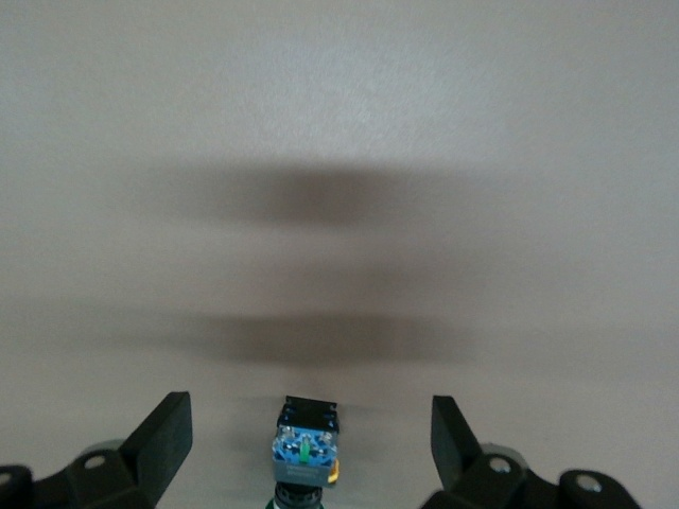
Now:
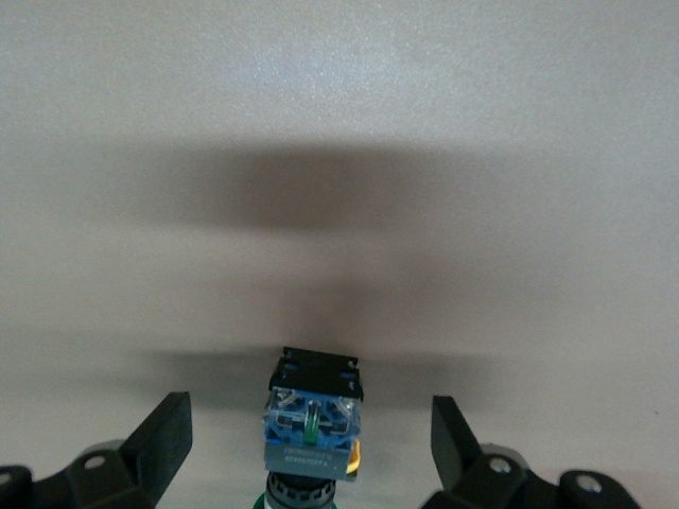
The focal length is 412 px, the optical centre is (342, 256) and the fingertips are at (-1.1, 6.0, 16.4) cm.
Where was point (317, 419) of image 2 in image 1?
[308, 446]
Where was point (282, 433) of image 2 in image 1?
[285, 455]
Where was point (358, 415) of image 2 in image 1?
[335, 443]
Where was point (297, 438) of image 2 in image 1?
[295, 458]
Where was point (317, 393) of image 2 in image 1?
[308, 429]
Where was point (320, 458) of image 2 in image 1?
[311, 472]
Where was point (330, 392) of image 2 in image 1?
[316, 428]
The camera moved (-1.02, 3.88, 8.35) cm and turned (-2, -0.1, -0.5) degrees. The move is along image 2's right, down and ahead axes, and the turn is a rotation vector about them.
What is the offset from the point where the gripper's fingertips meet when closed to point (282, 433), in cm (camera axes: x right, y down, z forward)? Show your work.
Same point in image 1: (285, 455)
Lens distortion: small
Corrected for the turn = (285, 455) rotated by (2, 0.1, 0.5) degrees = (285, 437)
Disparity in y = 437 - 433 = 4 px, too small to triangulate
Depth ≈ 15.0 cm
Right of the camera = (x - centre x) · depth / focal length = (282 - 342) · 15.0 / 412 = -2.2 cm
Down from the camera = (y - centre y) · depth / focal length = (433 - 256) · 15.0 / 412 = 6.4 cm
From the fingertips = (right, down, depth) - fingertips = (-2.2, 6.4, 15.0) - (-1.1, 6.0, 16.4) = (-1.1, 0.4, -1.4) cm
Between the fingers? yes
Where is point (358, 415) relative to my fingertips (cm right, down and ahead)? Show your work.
Same point in image 1: (335, 443)
Lens distortion: small
Corrected for the turn = (335, 443) rotated by (2, 0.1, 0.5) degrees = (334, 426)
Disparity in x = 334 - 358 = -24 px
Pixels from centre = 334 - 342 = -8 px
Depth = (focal length · move right - pixels from centre · move ahead) / disparity = (412 · (-1.02) - (-8) · 8.35) / (-24) = (-420.24 - (-66.8)) / (-24) = -353.44 / (-24) = 14.7 cm
Right of the camera = (x - centre x) · depth / focal length = (358 - 342) · 14.7 / 412 = 0.6 cm
Down from the camera = (y - centre y) · depth / focal length = (415 - 256) · 14.7 / 412 = 5.7 cm
From the fingertips = (right, down, depth) - fingertips = (0.6, 5.7, 14.7) - (-1.1, 6.0, 16.4) = (1.7, -0.3, -1.7) cm
Between the fingers? yes
